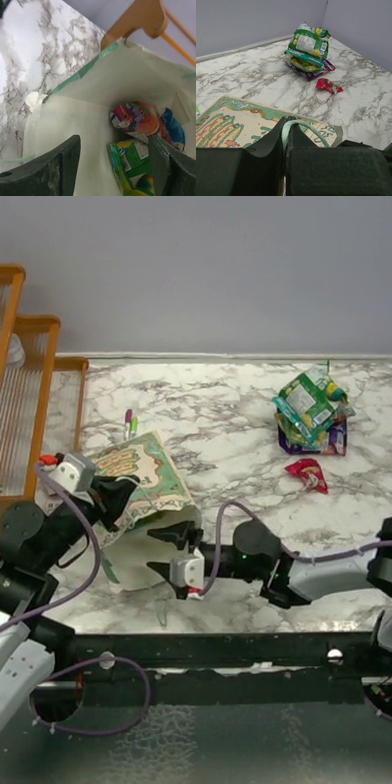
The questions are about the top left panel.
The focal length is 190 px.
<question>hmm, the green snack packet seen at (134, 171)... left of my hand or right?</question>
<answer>Looks like right.</answer>
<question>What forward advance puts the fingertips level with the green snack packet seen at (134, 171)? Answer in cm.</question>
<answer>4.2cm.</answer>
